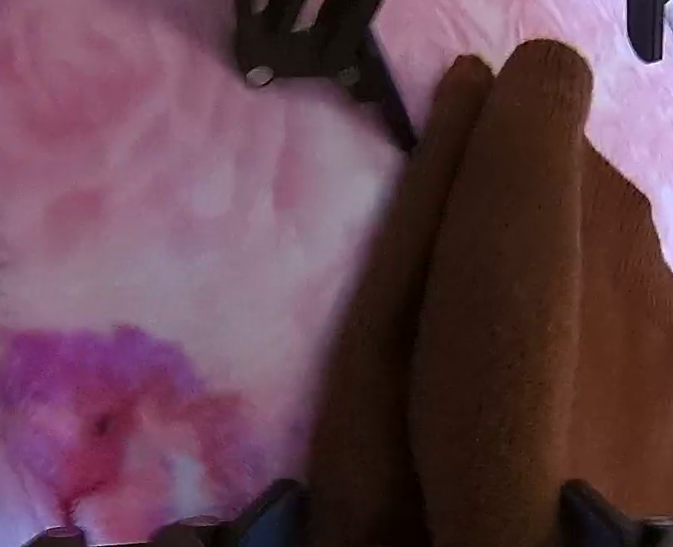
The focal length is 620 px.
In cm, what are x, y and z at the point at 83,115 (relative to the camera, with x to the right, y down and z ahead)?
(-5.3, -3.3, 11.8)

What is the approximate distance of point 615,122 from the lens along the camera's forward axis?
35.4cm

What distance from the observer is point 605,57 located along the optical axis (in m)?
0.377

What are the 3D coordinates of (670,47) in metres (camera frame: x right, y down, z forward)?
(0.351, -0.259, 0.572)

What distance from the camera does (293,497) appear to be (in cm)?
12.3

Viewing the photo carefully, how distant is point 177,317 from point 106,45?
0.205 feet

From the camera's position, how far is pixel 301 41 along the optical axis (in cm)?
15.1

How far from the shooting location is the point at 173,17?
13.9 centimetres

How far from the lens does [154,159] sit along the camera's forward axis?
0.129 meters

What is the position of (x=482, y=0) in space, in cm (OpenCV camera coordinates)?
(6.2, -12.7, 26.0)

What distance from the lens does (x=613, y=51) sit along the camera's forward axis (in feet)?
1.302

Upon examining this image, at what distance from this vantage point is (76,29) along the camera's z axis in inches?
4.71

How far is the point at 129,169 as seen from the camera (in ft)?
0.407
